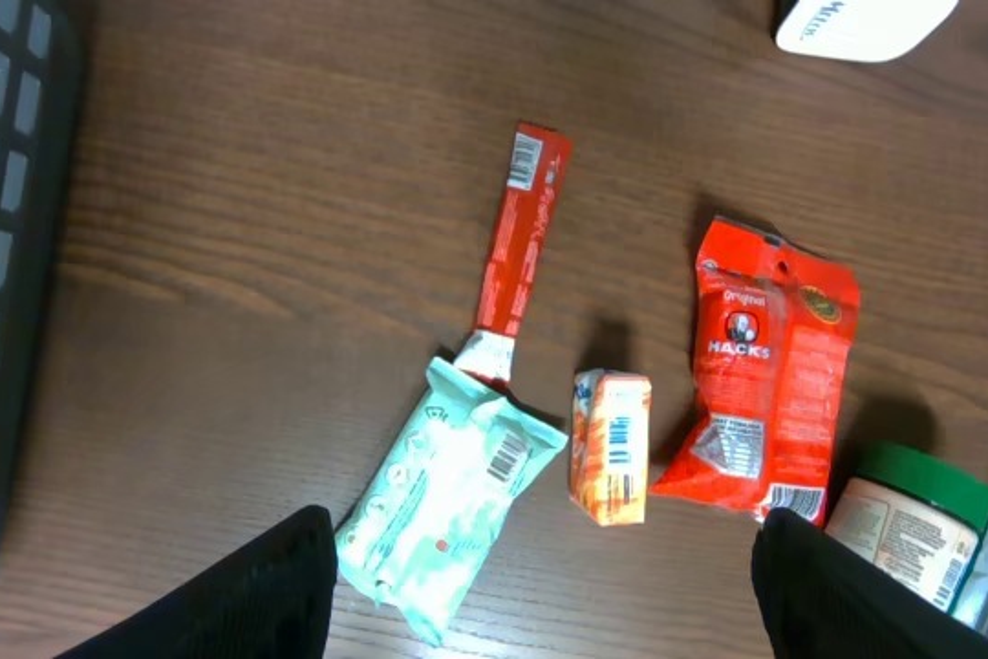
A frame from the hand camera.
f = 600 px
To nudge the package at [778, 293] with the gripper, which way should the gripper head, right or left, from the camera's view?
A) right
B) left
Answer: A
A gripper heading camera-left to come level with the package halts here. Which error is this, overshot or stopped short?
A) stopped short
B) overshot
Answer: B
